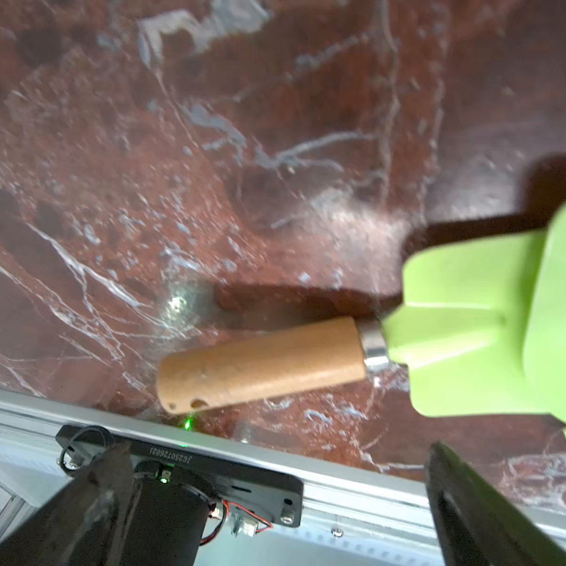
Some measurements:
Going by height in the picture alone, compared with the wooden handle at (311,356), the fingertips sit lower.
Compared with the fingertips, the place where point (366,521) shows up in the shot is lower.
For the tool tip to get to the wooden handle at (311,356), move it 0.01 m right, 0.01 m up and 0.03 m forward.
